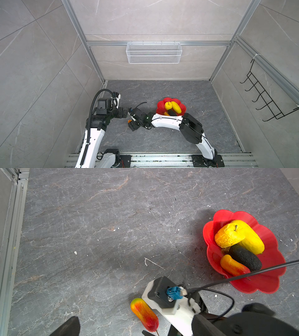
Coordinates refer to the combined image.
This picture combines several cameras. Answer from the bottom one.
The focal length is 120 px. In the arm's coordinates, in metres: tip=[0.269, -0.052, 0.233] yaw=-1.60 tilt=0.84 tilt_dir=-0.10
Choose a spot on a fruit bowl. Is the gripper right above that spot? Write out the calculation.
Fruit bowl: at (266, 284)
Going straight down, the gripper lands at: (127, 312)
Offset right in the image ≈ 0.380 m
Offset up in the image ≈ 0.066 m
Image right, in the arm's axes = (cos(yaw), sin(yaw)) = (cos(-1.60), sin(-1.60)) = (-0.029, -1.000)
Image up, in the arm's axes = (-sin(yaw), cos(yaw)) = (1.000, -0.029)
Move = offset right * image right + offset up * image up = 0.380 * (-0.029, -1.000) + 0.066 * (1.000, -0.029) = (0.055, -0.382) m
Goal = tip + move = (0.269, -0.052) + (0.055, -0.382) = (0.324, -0.434) m
Distance to move = sqrt(0.055^2 + (-0.382)^2) = 0.386 m
Lined up (within 0.02 m)? 0.386 >= 0.02, so no
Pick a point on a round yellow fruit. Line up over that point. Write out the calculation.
Round yellow fruit: at (228, 237)
Going straight down, the gripper lands at: (127, 312)
Offset right in the image ≈ 0.295 m
Offset up in the image ≈ 0.194 m
Image right, in the arm's axes = (cos(yaw), sin(yaw)) = (cos(-1.60), sin(-1.60)) = (-0.029, -1.000)
Image up, in the arm's axes = (-sin(yaw), cos(yaw)) = (1.000, -0.029)
Move = offset right * image right + offset up * image up = 0.295 * (-0.029, -1.000) + 0.194 * (1.000, -0.029) = (0.185, -0.301) m
Goal = tip + move = (0.269, -0.052) + (0.185, -0.301) = (0.454, -0.353) m
Distance to move = sqrt(0.185^2 + (-0.301)^2) = 0.353 m
Lined up before the move (within 0.02 m)? 0.353 >= 0.02, so no
